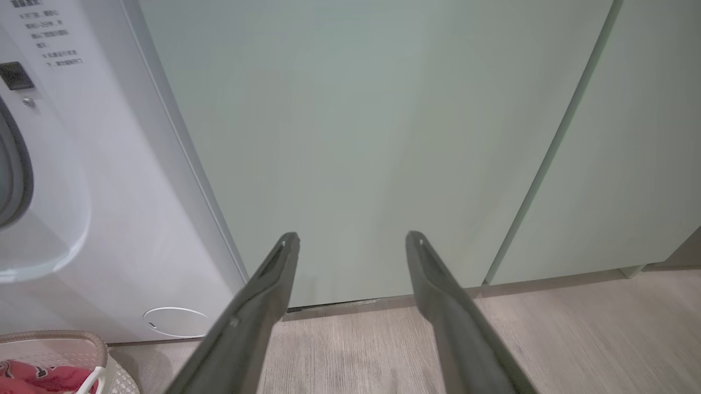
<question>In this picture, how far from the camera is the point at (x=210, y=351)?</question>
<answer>That's 2.4 in.</answer>
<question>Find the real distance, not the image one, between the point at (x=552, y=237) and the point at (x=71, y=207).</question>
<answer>It comes to 27.6 in.</answer>
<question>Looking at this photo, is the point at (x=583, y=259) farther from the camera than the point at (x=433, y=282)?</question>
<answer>yes</answer>
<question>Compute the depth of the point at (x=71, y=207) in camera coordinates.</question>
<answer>The point at (x=71, y=207) sits about 12.1 in away.</answer>
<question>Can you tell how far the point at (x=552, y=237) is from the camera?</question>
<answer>Looks like 17.9 in.</answer>
